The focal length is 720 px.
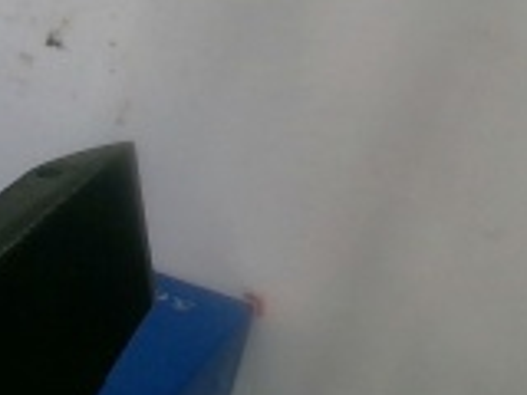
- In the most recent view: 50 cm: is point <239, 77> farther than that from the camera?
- No
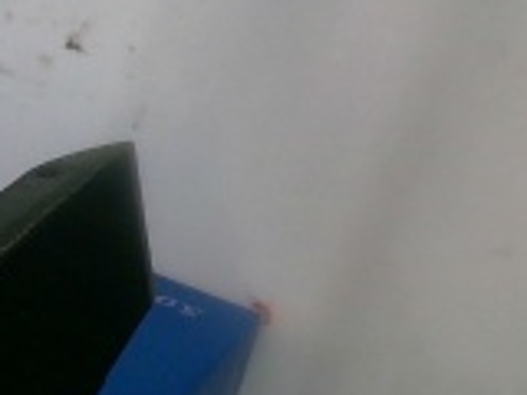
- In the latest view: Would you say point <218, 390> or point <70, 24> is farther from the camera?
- Point <70, 24>, it's more distant.
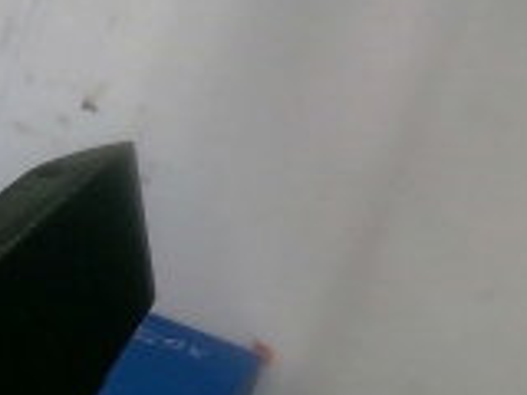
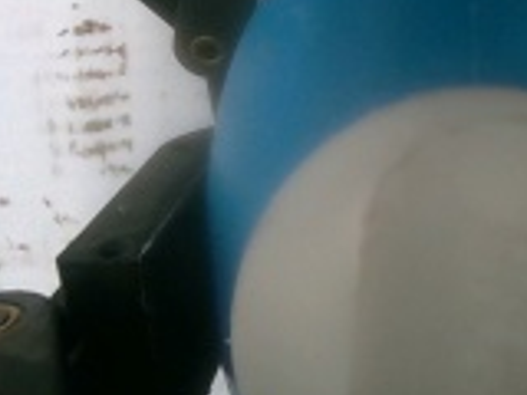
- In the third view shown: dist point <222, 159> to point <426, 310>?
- That's roughly 11.3 cm.
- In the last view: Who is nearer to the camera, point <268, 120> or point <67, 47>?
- Looks like point <268, 120>.
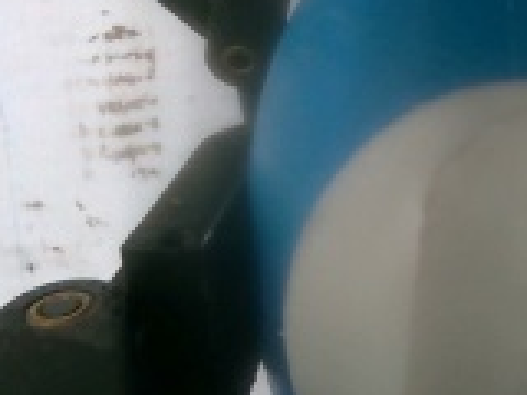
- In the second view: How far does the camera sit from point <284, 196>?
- Close to 30.0 cm.
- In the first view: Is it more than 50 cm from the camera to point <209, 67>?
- No
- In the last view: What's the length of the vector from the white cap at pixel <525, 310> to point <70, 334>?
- That's roughly 4.3 cm.
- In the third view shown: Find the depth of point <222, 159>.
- That's 33.0 cm.
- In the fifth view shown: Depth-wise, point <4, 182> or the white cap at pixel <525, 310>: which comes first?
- The white cap at pixel <525, 310>, I think.
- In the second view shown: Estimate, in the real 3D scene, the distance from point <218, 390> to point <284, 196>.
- I get 8.1 cm.
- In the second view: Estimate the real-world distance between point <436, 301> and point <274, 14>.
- Roughly 13.5 cm.
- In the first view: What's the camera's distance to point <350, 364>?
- Somewhere near 30.2 cm.
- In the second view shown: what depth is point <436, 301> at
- 29.0 cm from the camera.
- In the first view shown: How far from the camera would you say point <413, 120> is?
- Point <413, 120> sits about 28.4 cm away.
